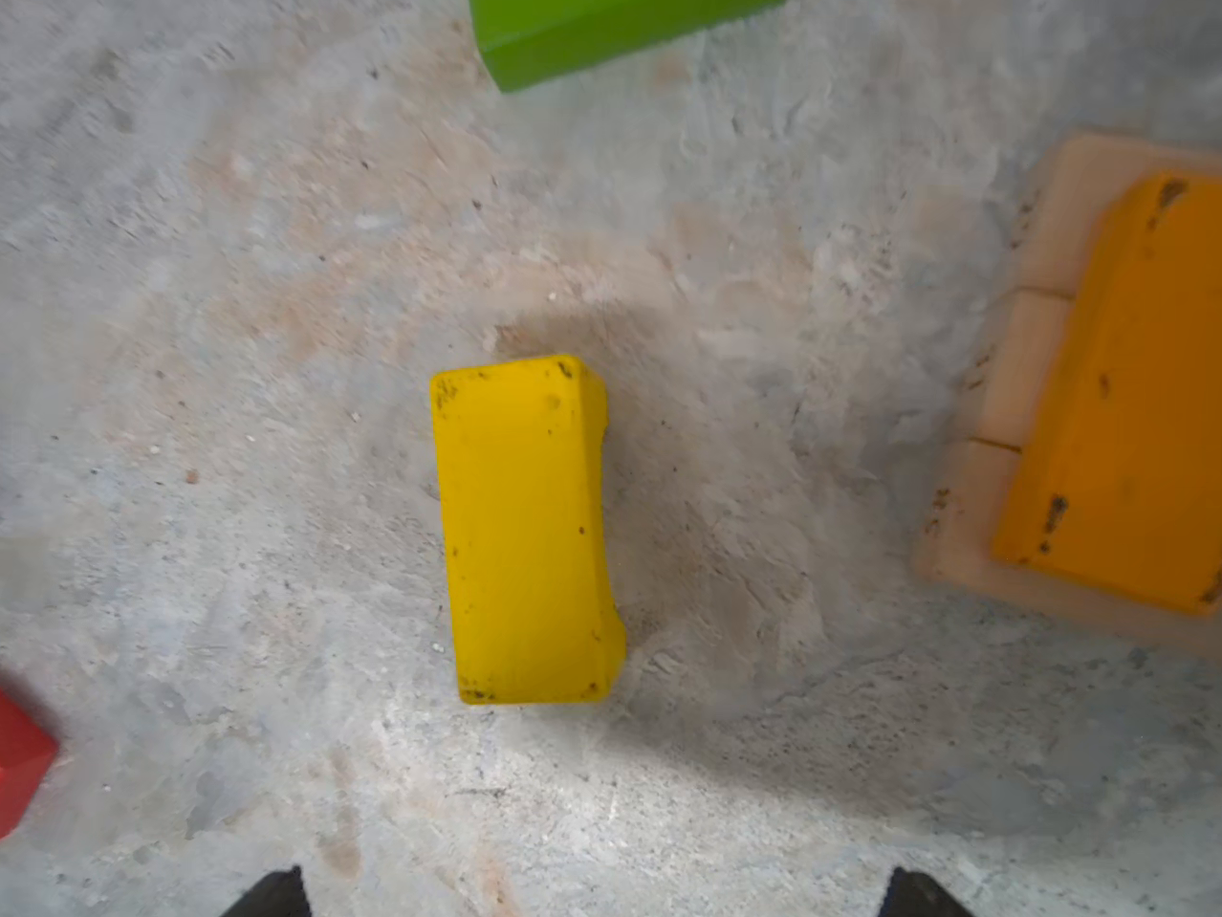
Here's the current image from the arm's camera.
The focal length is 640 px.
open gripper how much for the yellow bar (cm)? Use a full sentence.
Measured across, the yellow bar comes to 3.1 cm.
